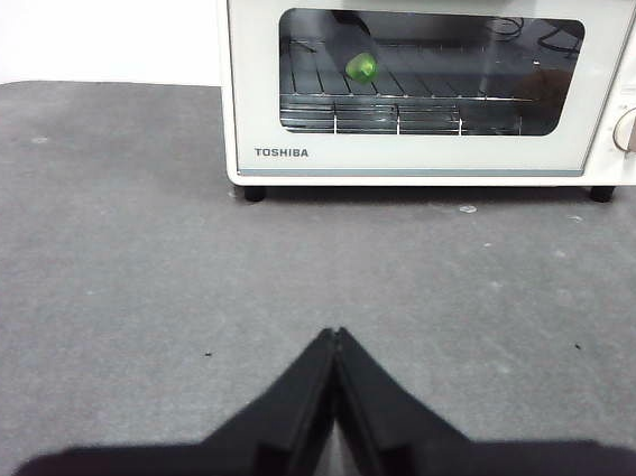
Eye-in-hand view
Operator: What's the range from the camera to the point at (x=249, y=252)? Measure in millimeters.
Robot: about 376 millimeters
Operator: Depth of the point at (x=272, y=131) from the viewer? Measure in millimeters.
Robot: about 389 millimeters
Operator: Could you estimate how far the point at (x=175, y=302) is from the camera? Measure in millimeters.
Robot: about 326 millimeters
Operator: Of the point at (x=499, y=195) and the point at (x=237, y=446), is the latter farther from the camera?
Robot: no
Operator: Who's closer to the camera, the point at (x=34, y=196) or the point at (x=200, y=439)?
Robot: the point at (x=200, y=439)
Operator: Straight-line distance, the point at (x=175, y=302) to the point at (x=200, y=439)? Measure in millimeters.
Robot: about 104 millimeters
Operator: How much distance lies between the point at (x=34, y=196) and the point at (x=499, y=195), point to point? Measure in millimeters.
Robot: about 406 millimeters
